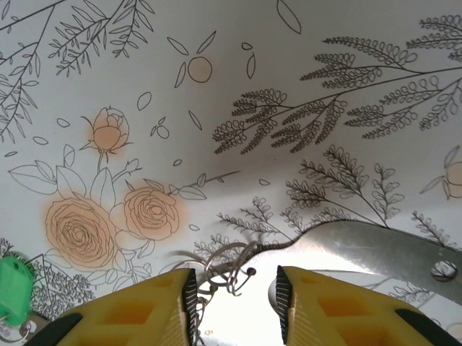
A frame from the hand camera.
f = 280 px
The displacement from the fingertips to the green key at (16, 279) in the end-effector frame is 0.115 m to the left, 0.042 m down and 0.041 m forward.
